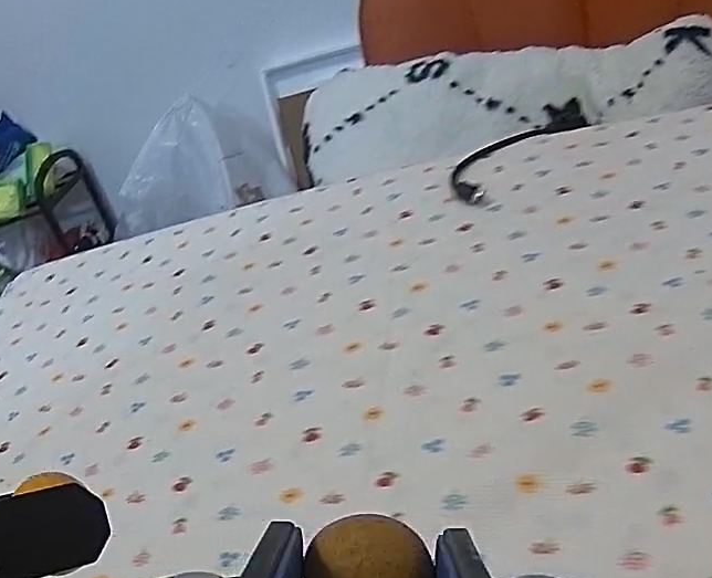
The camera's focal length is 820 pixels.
Comparing how far the surface at column 478, row 235 and the surface at column 115, row 136 are from the camera, the farther is the surface at column 115, row 136.
Along the camera's viewing axis, the surface at column 525, row 76 is 79.8 cm out.
From where the picture was taken, the surface at column 449, row 51 is about 89.1 cm away.
Out of the surface at column 166, row 294 and the surface at column 607, row 255, closest to the camera is the surface at column 607, row 255.
The camera sees the surface at column 604, row 279 at a depth of 34.8 cm.
The surface at column 449, row 51 lies at a distance from the surface at column 115, row 136 of about 121.1 cm.
